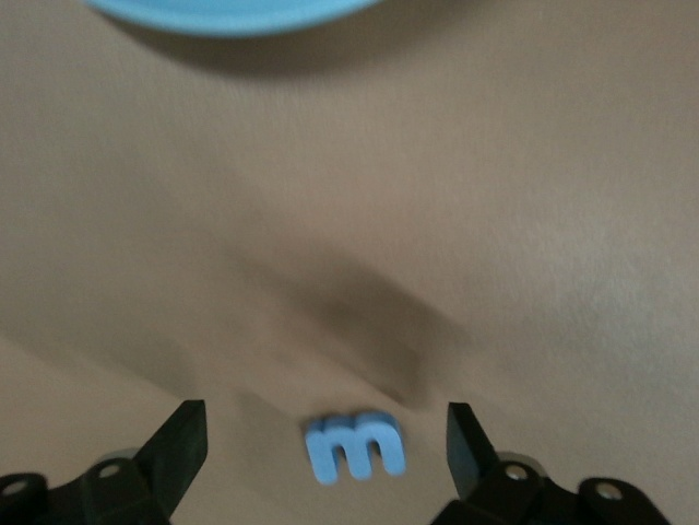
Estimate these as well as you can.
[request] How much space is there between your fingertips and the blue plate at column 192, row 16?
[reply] 14.4 cm
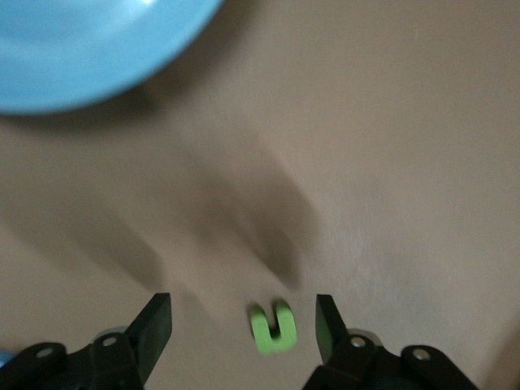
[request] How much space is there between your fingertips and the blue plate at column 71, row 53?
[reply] 14.7 cm
